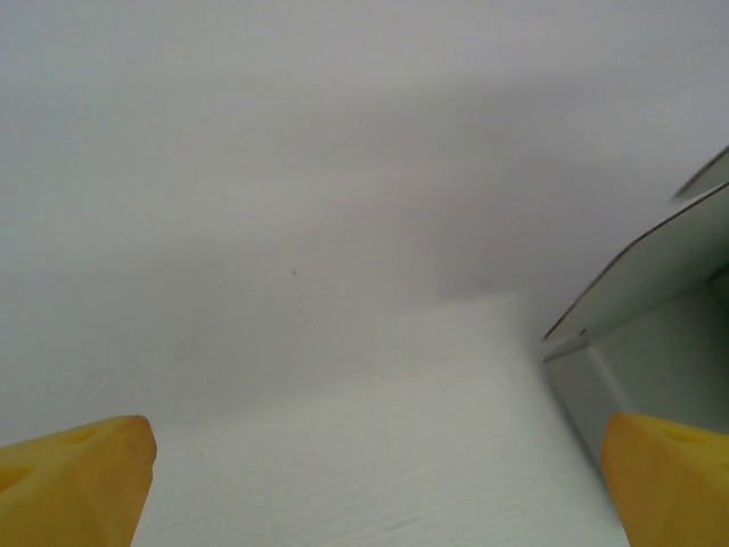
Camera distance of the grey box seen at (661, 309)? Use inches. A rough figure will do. 12 inches.
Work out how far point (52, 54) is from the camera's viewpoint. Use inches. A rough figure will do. 12 inches.
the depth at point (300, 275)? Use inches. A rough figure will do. 10 inches.
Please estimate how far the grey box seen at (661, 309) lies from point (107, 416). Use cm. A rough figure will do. 34 centimeters.
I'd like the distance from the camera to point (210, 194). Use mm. 275 millimeters.
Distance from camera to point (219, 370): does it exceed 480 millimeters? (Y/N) N.
